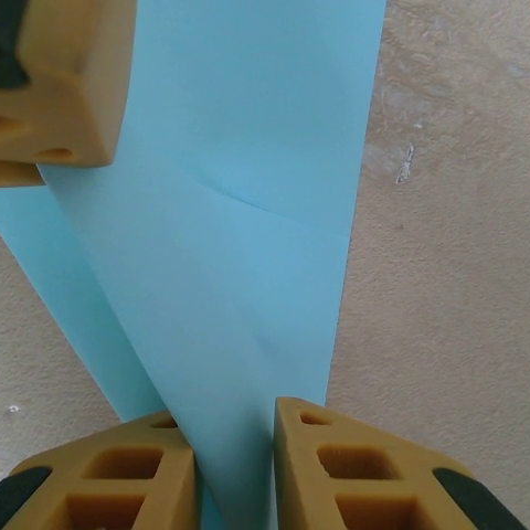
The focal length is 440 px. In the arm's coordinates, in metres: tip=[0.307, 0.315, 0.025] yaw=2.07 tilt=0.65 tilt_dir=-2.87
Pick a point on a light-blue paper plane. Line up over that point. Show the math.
Light-blue paper plane: at (247, 104)
Spot straight below the gripper: (242, 419)
Error right in the picture ≈ 0.002 m
Error up in the picture ≈ 0.075 m
Picture right, in the arm's axes = (cos(yaw), sin(yaw)) = (cos(2.07), sin(2.07)) = (-0.479, 0.878)
Picture up, in the arm's axes = (-sin(yaw), cos(yaw)) = (-0.878, -0.479)
Move = error right × picture right + error up × picture up = 0.002 × (-0.479, 0.878) + 0.075 × (-0.878, -0.479) = (-0.067, -0.034) m
New position = tip + move = (0.307, 0.315) + (-0.067, -0.034) = (0.240, 0.281) m
Distance to move = √((-0.067)² + (-0.034)²) = 0.075 m
Lined up already (within 0.02 m)? 0.075 ≥ 0.02, so no
